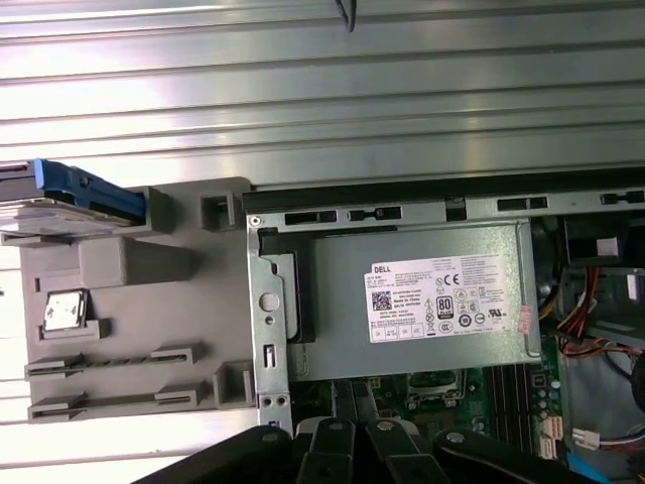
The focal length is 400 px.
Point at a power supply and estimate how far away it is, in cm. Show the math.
Position in the image: (423, 293)
Edge pixels: (311, 309), (533, 290)
Apparent size = √((533 − 311)² + (309 − 290)²) = 223 px
Actual size ≈ 12.2 cm
Depth = focal length × actual size ÷ apparent size = 400 × 12.2 ÷ 223 = 21.9 cm
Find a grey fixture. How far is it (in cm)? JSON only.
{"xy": [141, 332], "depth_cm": 36.4}
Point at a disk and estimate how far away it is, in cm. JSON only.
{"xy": [49, 214], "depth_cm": 25.5}
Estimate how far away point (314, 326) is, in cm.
20.9
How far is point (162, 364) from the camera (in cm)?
36.3
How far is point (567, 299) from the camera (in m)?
0.36
